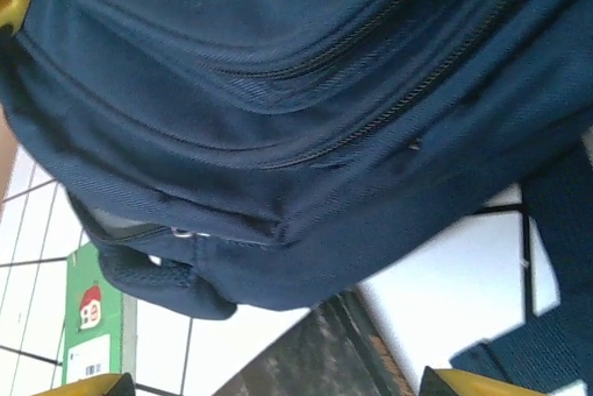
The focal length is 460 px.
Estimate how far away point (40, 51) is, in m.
0.199
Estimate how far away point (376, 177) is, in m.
0.154
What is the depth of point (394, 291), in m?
0.203
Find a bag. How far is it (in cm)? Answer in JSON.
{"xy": [312, 117], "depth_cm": 14.6}
